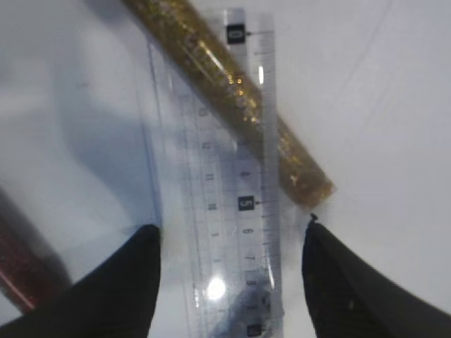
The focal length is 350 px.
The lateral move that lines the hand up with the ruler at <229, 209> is 1 mm left.
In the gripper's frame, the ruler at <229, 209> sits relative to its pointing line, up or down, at 14 mm up.
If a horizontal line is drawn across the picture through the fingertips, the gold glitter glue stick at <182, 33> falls above it.
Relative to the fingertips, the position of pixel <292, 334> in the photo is lower.
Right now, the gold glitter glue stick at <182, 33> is 72 mm from the gripper tips.
